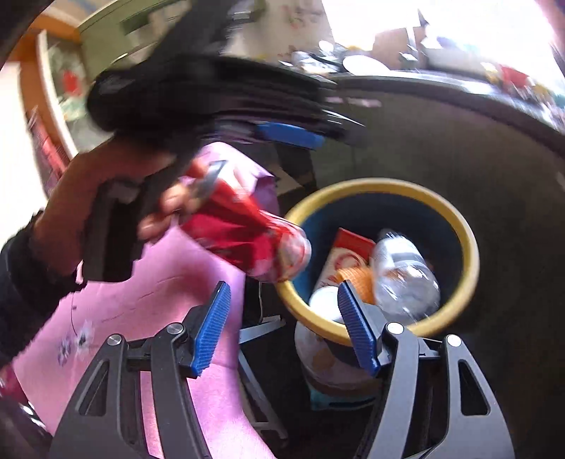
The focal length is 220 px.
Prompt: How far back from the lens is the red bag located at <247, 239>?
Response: 16.5 cm

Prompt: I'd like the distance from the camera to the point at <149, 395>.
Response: 10.2 cm

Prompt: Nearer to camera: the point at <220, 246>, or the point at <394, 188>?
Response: the point at <220, 246>

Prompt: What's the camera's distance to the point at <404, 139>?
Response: 46.0 cm

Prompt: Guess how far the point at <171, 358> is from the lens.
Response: 6.1 cm

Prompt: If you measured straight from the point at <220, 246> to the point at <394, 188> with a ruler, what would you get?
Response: 24.3 cm

